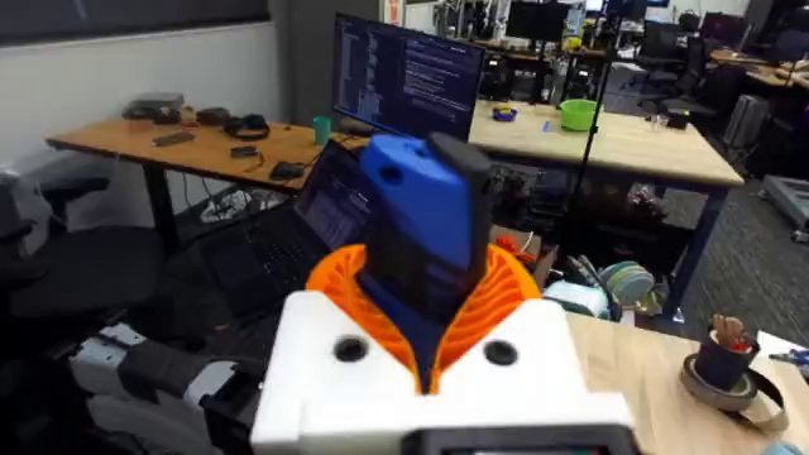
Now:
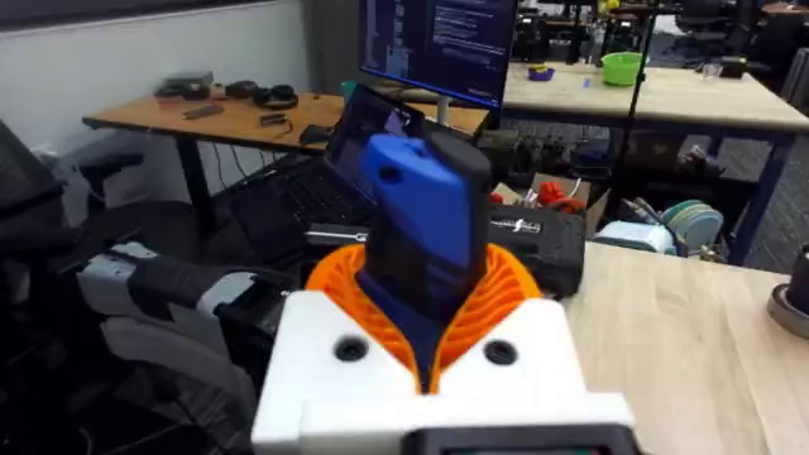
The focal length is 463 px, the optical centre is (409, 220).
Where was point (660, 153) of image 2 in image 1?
[611, 193]
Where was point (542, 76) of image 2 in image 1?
[506, 117]
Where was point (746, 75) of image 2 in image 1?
[690, 126]
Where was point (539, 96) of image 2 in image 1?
[501, 137]
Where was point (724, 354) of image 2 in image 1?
[640, 419]
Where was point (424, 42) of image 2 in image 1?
[394, 90]
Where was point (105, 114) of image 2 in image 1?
[71, 136]
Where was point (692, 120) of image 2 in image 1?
[638, 171]
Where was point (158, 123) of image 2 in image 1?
[127, 149]
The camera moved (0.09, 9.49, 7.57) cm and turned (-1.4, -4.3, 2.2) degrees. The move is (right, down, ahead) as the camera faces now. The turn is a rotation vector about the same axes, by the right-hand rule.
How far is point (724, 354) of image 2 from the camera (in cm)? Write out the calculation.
Same point in image 1: (640, 419)
Lens distortion: small
Corrected for the turn = (640, 419) rotated by (1.4, 4.3, -2.2) degrees = (690, 404)
Parallax in y = 404 - 354 = 50 px
Pixels from centre = 404 - 220 = 184 px
Depth = (focal length * move down - pixels from centre * move ahead) / parallax = (463 * 9.49 - 184 * 7.57) / 50 = (4393.87 - 1392.88) / 50 = 3000.99 / 50 = 60.0 cm
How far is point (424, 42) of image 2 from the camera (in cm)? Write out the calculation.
Same point in image 1: (394, 90)
Lens distortion: small
Corrected for the turn = (394, 90) rotated by (1.4, 4.3, -2.2) degrees = (424, 78)
Parallax in y = 78 - 42 = 36 px
Pixels from centre = 78 - 220 = -142 px
Depth = (focal length * move down - pixels from centre * move ahead) / parallax = (463 * 9.49 - (-142) * 7.57) / 36 = (4393.87 - (-1074.94)) / 36 = 5468.81 / 36 = 151.9 cm
